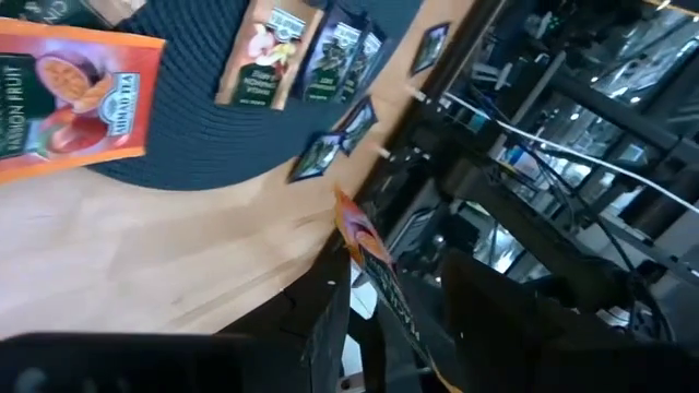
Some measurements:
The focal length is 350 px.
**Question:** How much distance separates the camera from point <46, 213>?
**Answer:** 0.175 meters

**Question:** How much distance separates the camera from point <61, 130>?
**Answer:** 0.151 meters

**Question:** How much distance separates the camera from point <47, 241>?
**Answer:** 0.185 meters

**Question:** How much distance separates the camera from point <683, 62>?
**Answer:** 2.773 meters

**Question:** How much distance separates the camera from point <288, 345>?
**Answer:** 0.065 meters

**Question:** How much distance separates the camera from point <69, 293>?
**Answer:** 0.221 meters

